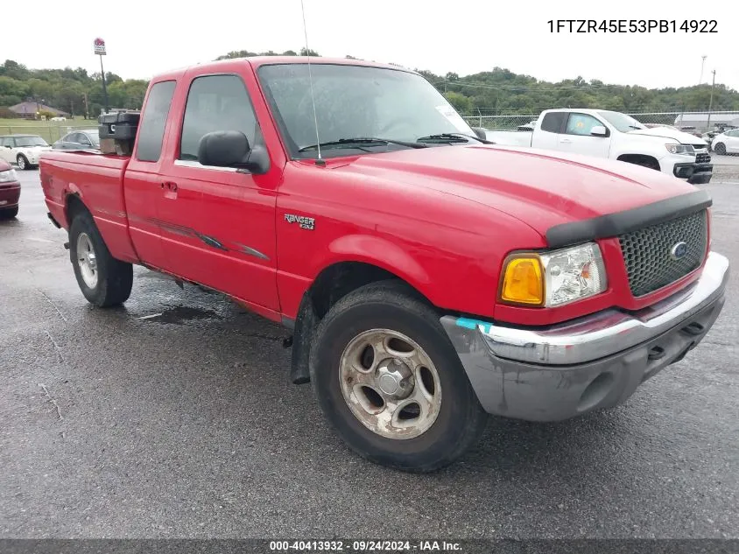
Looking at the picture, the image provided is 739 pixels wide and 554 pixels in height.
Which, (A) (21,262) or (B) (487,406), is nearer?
(B) (487,406)

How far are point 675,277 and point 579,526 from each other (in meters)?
1.20

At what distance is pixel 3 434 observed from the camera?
3.18 meters

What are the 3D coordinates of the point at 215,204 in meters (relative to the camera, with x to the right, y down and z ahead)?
(-0.90, -0.42, 3.43)

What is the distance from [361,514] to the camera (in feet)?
8.10

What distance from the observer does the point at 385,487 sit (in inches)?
104

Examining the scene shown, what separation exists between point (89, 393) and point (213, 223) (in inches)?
52.1

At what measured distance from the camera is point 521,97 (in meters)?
26.4

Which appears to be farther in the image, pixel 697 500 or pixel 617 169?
pixel 617 169

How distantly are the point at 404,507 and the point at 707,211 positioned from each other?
85.9 inches

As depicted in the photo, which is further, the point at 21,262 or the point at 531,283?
the point at 21,262

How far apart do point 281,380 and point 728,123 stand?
3436cm

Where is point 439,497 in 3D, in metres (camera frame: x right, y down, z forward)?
(0.31, 0.97, 2.57)

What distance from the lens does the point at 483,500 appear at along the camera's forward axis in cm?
255

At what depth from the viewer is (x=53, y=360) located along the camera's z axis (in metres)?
4.20

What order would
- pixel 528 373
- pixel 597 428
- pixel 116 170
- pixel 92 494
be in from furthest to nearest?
pixel 116 170
pixel 597 428
pixel 92 494
pixel 528 373

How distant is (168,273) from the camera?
4.22 metres

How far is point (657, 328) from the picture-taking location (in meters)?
2.39

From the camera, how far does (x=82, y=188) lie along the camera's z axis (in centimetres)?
495

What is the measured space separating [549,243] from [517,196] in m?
0.33

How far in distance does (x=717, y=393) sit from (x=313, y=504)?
2506mm

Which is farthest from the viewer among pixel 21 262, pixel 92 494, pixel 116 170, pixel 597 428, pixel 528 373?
pixel 21 262

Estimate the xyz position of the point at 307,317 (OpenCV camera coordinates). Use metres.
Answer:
(-0.32, 0.21, 3.03)
